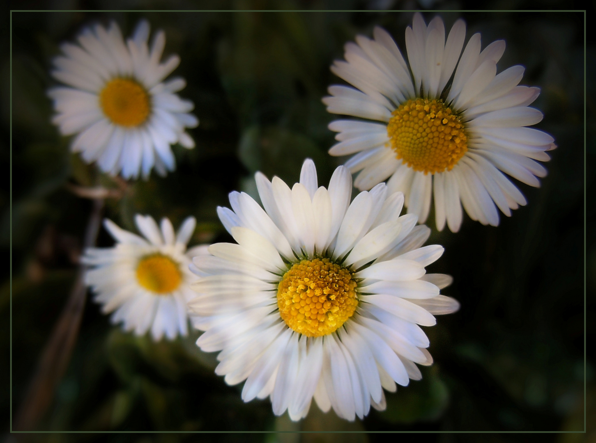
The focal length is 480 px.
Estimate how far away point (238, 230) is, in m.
0.045
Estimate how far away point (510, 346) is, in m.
0.051
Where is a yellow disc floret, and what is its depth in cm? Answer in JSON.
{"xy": [316, 297], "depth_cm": 4.3}
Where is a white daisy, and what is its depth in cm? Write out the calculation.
Position in the image: (318, 295)
Edges: (194, 288), (458, 304)
Apparent size = sqrt((458 - 194)^2 + (304 - 288)^2) = 264 px
Actual size ≈ 2.5 cm
Distance = focal length * actual size / apparent size = 480 * 2.5 / 264 = 4.5 cm
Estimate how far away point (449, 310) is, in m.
0.046
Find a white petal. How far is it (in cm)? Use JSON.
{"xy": [392, 270], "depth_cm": 4.3}
